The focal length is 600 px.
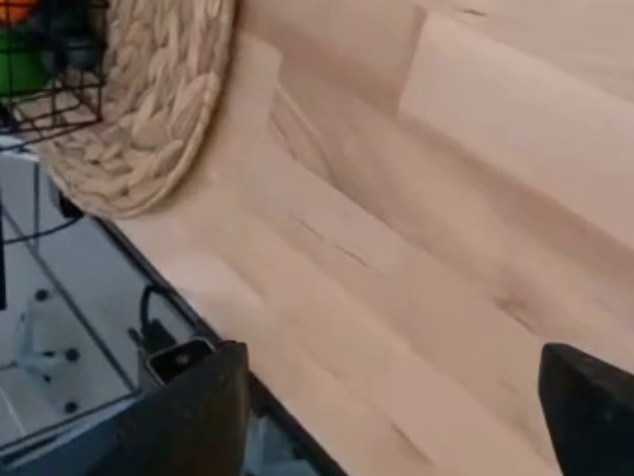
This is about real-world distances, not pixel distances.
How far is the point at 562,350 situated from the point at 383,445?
0.23 meters

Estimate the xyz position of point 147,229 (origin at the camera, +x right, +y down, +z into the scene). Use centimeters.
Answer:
(-12.4, -0.6, 45.2)

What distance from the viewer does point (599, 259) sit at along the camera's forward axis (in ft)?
0.68

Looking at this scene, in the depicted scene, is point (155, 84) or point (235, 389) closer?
point (235, 389)

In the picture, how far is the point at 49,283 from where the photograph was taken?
324.7cm

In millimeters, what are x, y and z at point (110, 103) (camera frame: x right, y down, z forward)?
(-141, -92, 424)

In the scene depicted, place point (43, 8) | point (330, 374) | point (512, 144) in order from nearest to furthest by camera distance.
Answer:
point (512, 144)
point (330, 374)
point (43, 8)

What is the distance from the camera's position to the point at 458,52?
233 mm

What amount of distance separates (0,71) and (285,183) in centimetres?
23.2

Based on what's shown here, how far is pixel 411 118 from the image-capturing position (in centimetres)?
25.5

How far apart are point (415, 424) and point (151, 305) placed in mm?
235

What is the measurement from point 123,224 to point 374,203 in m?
0.27

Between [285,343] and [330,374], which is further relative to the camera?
[285,343]

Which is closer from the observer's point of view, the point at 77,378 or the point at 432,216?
the point at 432,216

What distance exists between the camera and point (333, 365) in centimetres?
32.6

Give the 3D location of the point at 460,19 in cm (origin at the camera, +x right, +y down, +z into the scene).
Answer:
(5.5, -8.3, 23.0)

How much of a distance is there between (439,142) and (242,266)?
166 mm

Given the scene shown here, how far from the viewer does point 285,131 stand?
0.32 metres

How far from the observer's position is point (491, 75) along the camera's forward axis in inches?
8.83

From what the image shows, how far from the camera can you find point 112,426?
0.237 feet

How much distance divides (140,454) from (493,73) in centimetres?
19.9

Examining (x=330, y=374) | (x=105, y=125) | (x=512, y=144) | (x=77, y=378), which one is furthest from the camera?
(x=77, y=378)

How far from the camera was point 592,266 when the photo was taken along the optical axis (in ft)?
0.69
